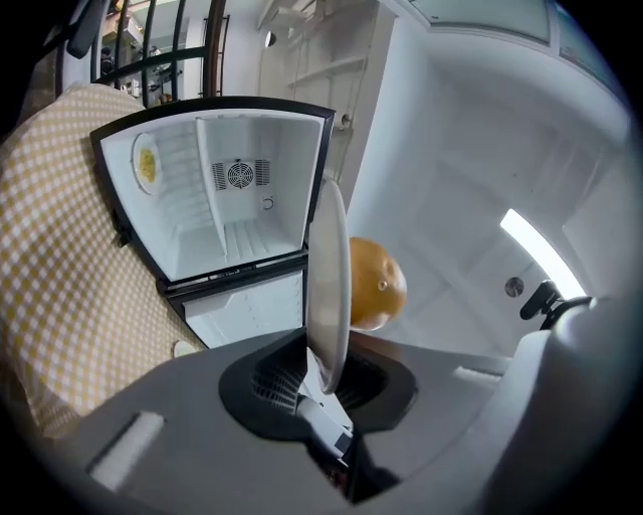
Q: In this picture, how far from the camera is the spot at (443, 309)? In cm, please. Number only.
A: 223.4
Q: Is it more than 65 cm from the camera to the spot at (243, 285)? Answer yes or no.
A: No
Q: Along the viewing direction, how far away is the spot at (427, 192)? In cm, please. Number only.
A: 198.2
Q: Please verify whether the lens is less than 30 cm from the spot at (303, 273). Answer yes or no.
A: No
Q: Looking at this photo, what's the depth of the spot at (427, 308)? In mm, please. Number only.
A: 2527
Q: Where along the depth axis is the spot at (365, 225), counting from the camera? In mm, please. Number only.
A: 2046
